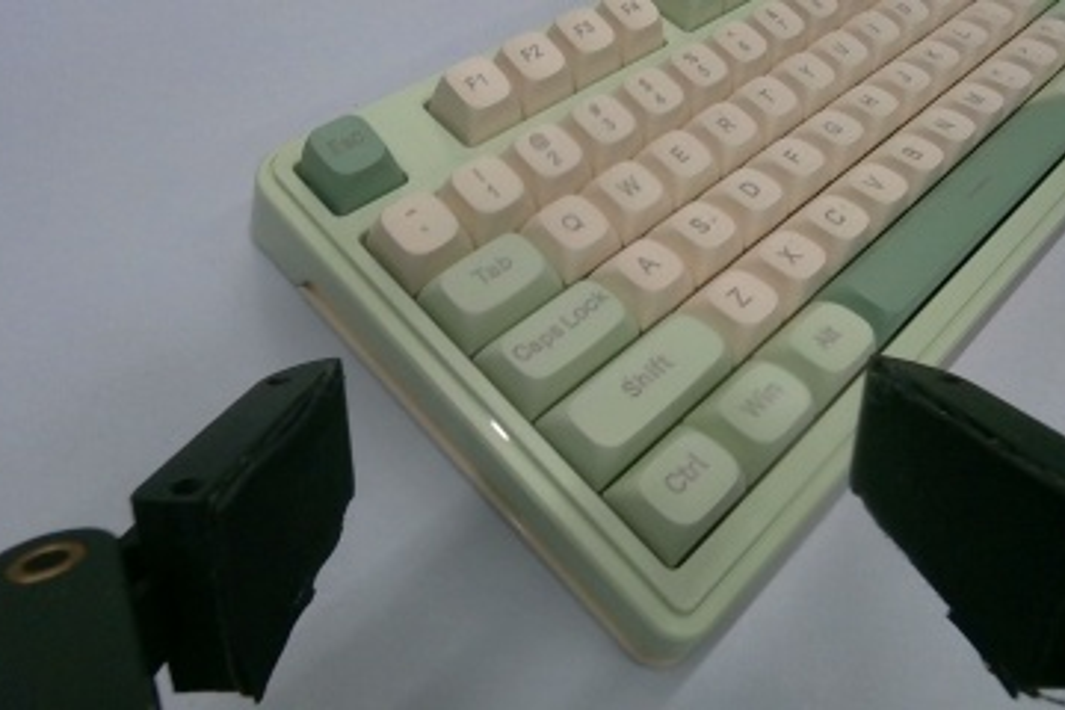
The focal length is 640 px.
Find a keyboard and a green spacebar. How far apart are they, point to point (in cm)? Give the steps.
Keyboard: pixel (702, 199), depth ≈ 15.7 cm
Green spacebar: pixel (886, 285), depth ≈ 14.6 cm
Gap in the image plane ≈ 4.5 cm
Depth gap = 15.7 − 14.6 = 1.1 cm
Straight-line distance = √(gap in the image plane² + depth gap²) = √(4.5² + 1.1²) = 4.6 cm
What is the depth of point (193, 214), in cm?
18.2
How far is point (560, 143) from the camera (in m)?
0.155
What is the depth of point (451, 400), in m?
0.128
